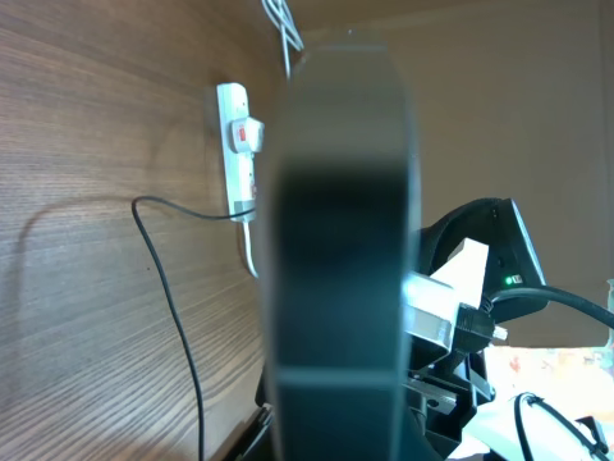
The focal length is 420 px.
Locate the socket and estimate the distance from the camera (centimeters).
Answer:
(233, 103), 60.6 centimeters

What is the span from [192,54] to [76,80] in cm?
20.4

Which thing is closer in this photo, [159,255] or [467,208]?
[467,208]

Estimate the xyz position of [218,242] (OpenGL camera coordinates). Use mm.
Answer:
(-122, -17, -592)

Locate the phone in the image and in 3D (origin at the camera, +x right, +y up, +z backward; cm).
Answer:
(335, 231), at (0.3, 0.0, -4.5)

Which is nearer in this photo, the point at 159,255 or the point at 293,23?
the point at 159,255

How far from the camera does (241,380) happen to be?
62.7 centimetres

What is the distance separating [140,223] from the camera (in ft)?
1.488

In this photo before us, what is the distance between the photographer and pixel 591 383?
2.224m

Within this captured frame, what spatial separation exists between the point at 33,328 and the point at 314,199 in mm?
371

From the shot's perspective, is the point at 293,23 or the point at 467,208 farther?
the point at 293,23

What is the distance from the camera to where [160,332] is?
471 mm

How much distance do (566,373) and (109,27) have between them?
105.96 inches

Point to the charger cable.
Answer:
(177, 318)

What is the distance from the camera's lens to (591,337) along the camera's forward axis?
87.7cm

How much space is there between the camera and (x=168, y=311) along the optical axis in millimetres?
487

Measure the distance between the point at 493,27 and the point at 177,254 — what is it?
79.8 centimetres

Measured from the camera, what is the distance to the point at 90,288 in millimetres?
390

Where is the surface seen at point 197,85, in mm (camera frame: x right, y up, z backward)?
(-144, 193, -568)

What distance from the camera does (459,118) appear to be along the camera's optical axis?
0.891 m
